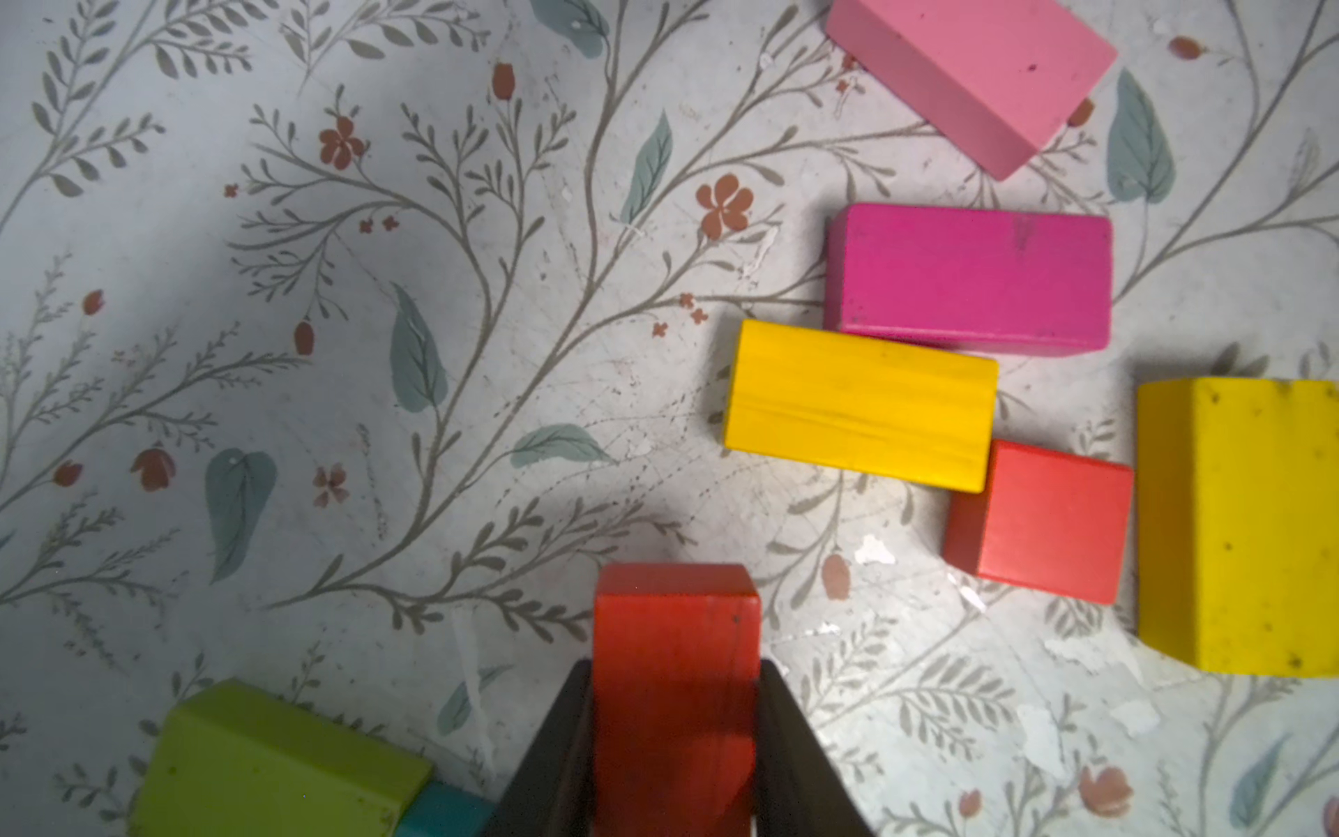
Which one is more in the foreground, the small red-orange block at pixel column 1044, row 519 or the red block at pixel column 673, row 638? The red block
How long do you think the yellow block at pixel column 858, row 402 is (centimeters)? 5.9 cm
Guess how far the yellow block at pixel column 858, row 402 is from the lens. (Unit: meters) 0.106 m
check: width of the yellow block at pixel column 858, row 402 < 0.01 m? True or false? False
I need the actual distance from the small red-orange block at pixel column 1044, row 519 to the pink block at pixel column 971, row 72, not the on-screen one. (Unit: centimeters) 9.6 cm
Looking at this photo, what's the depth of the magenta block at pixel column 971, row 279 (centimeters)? 10.6 cm
